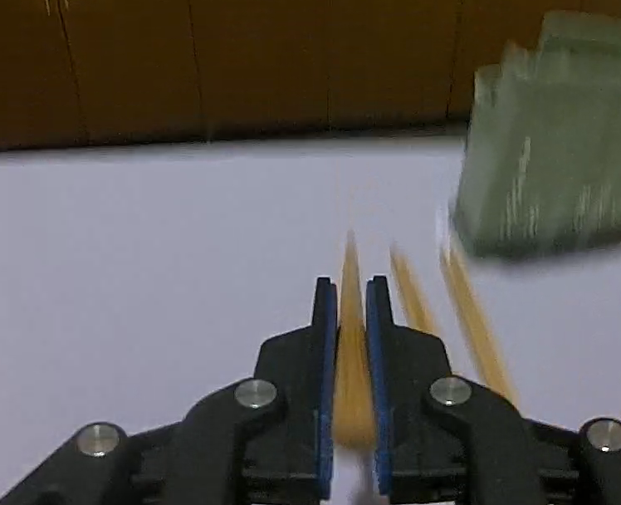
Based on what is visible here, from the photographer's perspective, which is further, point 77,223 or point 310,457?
point 77,223

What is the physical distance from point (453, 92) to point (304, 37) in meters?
0.503

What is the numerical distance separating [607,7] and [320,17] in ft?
3.048

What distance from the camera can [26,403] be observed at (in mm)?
243

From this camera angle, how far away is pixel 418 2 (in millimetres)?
1258

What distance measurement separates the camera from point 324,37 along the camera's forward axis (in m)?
1.314

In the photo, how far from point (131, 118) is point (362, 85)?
2.303ft

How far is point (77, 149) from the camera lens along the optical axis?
148.1 cm

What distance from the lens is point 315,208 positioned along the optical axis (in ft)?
1.175

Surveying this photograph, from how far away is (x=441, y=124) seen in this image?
61.16 inches

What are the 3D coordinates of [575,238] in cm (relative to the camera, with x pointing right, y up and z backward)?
(18.3, 0.4, -32.0)

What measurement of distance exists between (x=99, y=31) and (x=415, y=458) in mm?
1442

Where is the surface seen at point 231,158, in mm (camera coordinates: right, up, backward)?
(-64, 74, -398)

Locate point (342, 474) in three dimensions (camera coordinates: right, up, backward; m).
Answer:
(0.013, -0.105, -0.224)

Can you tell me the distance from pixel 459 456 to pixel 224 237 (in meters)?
0.283

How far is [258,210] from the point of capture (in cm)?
35.7

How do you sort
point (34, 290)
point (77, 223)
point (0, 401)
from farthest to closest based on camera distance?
point (77, 223)
point (34, 290)
point (0, 401)

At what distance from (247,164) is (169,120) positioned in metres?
1.165

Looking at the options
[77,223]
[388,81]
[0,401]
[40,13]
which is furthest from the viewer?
[388,81]

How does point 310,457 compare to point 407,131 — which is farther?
point 407,131

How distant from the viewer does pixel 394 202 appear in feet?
1.191

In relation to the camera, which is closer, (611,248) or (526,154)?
(526,154)

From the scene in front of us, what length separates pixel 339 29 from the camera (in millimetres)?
1300
